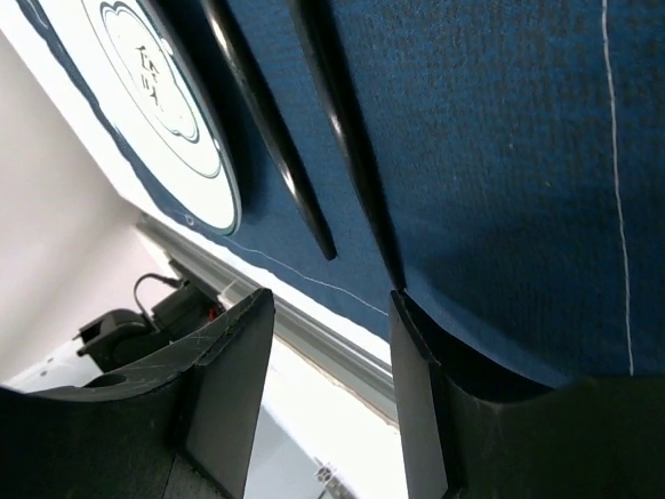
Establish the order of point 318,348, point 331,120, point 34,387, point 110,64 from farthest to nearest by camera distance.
point 34,387, point 318,348, point 110,64, point 331,120

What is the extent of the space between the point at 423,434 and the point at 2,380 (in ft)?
2.950

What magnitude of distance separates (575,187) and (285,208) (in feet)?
0.441

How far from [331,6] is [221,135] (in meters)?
0.078

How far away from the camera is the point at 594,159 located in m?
0.077

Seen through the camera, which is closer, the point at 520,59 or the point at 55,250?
the point at 520,59

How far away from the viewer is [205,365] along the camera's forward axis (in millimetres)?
84

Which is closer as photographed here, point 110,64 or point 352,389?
point 110,64

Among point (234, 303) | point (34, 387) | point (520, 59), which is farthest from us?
point (34, 387)

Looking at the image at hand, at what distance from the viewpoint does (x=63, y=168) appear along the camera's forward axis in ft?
2.375

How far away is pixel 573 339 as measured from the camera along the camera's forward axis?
0.109m

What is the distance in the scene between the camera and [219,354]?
0.092 meters

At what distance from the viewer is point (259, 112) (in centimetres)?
15.6

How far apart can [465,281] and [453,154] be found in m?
0.043

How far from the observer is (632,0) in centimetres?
5.8

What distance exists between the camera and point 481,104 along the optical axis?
0.288 feet

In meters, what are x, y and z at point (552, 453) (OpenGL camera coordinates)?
(0.019, -0.018, -0.038)

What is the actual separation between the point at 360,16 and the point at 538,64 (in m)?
0.043

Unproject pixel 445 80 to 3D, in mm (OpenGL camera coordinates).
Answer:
(23, 35, -91)

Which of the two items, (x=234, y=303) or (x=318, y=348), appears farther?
(x=234, y=303)

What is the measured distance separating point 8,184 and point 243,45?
718 mm

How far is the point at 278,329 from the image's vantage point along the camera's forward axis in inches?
15.36

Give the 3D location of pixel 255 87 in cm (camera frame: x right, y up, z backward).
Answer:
(-2.6, 5.5, -15.1)
